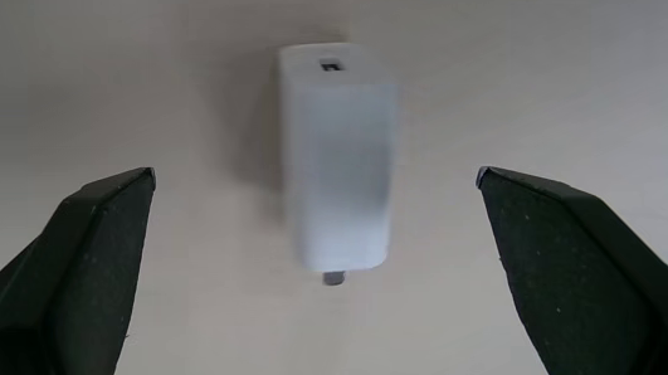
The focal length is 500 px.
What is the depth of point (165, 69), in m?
0.128
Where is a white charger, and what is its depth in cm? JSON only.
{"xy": [337, 91], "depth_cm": 10.1}
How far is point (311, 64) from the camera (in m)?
0.114
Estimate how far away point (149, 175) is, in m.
0.103
